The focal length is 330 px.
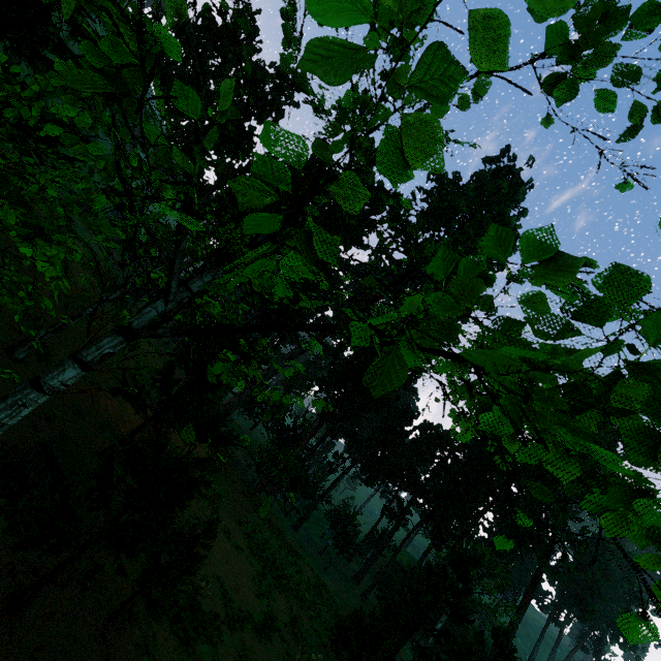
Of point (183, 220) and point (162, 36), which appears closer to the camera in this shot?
point (183, 220)

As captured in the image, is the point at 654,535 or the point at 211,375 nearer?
the point at 654,535

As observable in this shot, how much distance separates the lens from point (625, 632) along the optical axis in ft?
7.03

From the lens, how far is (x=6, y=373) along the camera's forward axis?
13.2 meters

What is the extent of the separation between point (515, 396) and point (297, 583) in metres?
30.5

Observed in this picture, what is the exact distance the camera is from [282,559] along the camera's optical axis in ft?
86.1

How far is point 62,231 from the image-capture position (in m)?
23.3

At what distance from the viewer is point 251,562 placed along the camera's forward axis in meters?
21.4

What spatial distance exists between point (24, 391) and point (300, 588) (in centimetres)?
2811

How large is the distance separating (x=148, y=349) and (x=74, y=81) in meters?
29.3

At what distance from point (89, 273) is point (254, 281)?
23.4 m

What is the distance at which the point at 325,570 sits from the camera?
36906 millimetres

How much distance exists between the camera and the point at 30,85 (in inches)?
210

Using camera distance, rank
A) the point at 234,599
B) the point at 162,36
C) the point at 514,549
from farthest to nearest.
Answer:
1. the point at 514,549
2. the point at 234,599
3. the point at 162,36

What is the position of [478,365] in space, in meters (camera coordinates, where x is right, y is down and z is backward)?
(1.48, 0.34, -3.29)

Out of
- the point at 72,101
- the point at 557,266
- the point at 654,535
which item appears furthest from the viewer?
the point at 72,101

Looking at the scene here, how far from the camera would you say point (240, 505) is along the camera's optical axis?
26.3 m

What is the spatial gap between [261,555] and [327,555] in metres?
26.5

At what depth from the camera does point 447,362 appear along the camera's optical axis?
397 centimetres

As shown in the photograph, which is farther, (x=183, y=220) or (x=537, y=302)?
(x=537, y=302)

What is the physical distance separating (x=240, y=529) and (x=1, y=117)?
25.4 metres

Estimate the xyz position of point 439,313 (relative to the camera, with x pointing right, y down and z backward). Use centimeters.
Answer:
(107, -17, -325)

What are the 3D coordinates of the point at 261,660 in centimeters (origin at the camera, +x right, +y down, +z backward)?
(-307, 1477, -1480)
